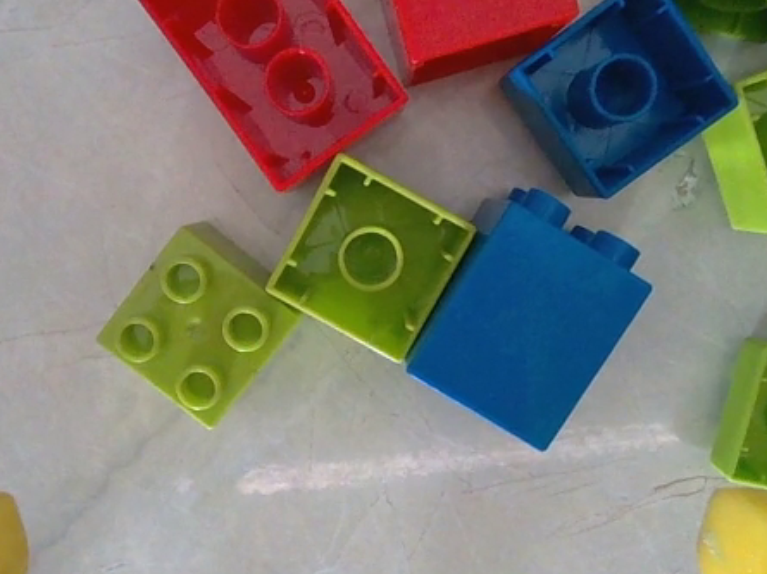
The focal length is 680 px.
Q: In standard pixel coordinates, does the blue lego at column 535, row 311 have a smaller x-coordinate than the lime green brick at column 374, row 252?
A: No
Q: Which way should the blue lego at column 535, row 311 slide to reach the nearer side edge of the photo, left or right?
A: Right
